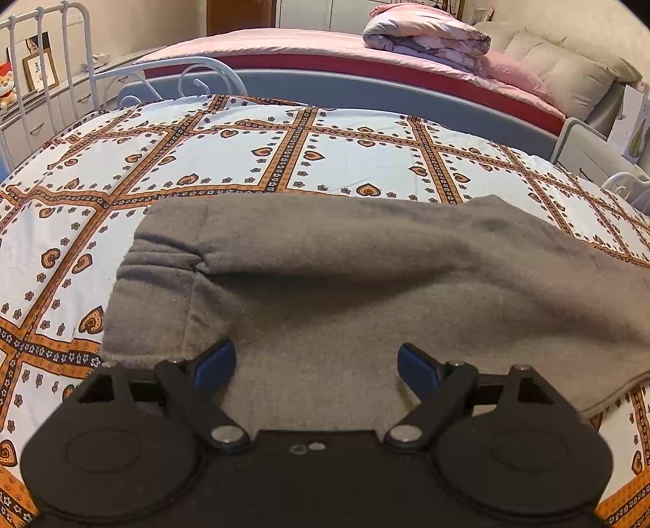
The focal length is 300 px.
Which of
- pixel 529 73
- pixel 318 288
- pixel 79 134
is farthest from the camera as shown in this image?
pixel 529 73

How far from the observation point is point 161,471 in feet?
0.14

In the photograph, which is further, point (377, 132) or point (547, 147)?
point (547, 147)

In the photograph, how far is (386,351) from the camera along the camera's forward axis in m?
0.17

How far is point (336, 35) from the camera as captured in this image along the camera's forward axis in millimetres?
1320

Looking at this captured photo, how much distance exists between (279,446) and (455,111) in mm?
1203

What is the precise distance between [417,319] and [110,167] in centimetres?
42.6

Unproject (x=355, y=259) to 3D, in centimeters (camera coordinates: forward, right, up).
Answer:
(17.7, 2.1, 1.0)

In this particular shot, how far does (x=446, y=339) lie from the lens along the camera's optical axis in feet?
0.58

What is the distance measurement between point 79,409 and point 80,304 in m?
0.20

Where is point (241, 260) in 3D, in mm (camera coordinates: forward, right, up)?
(164, -43, 8)

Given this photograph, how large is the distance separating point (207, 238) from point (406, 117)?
0.52 metres

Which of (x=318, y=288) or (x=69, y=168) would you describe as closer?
(x=318, y=288)

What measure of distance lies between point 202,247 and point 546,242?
32.2 cm

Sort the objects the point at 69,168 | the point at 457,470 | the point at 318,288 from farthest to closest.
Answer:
the point at 69,168
the point at 318,288
the point at 457,470

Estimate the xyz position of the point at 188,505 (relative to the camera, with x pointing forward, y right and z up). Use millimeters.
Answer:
(37, -23, -40)

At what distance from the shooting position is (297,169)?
33.0cm

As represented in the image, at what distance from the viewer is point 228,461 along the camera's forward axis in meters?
0.05

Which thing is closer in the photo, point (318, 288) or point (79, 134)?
point (318, 288)

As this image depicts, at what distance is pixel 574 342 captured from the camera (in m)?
0.19

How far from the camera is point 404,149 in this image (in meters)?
0.41

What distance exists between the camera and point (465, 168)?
1.285ft

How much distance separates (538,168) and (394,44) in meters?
0.88
